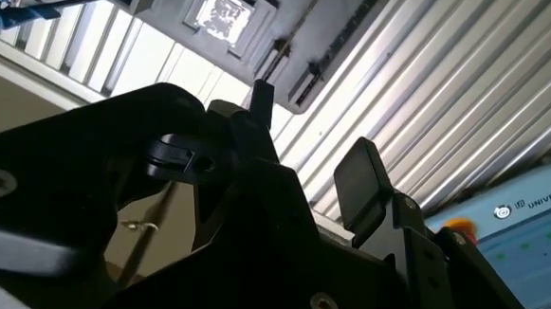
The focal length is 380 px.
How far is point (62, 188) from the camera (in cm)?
6.7
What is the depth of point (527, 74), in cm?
33.9
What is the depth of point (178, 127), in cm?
9.6
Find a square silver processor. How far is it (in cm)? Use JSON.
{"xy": [224, 16], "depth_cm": 30.0}
